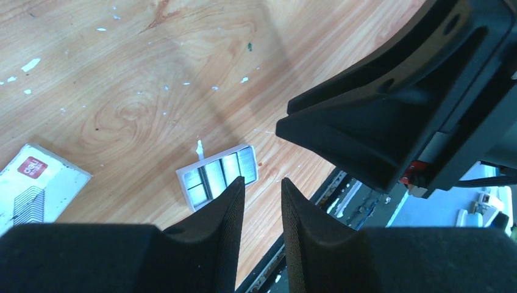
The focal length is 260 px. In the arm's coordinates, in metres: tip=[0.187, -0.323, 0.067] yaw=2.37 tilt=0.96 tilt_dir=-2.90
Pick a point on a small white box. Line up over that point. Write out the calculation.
Small white box: pixel (42, 180)
Going straight down, the gripper lands at: (220, 168)
Gap right in the picture: about -0.099 m
Gap up in the picture: about 0.004 m
Picture right, in the arm's axes = (cos(yaw), sin(yaw)) = (cos(2.37), sin(2.37)) = (-0.717, 0.697)
Picture up, in the arm's axes = (-sin(yaw), cos(yaw)) = (-0.697, -0.717)
Move = gap right * picture right + gap up * picture up = -0.099 * (-0.717, 0.697) + 0.004 * (-0.697, -0.717) = (0.068, -0.072) m
Goal = tip + move = (0.187, -0.323) + (0.068, -0.072) = (0.255, -0.395) m
Length of the move = sqrt(0.068^2 + (-0.072)^2) = 0.099 m
Lined up before moving (within 0.02 m)? 0.099 >= 0.02, so no
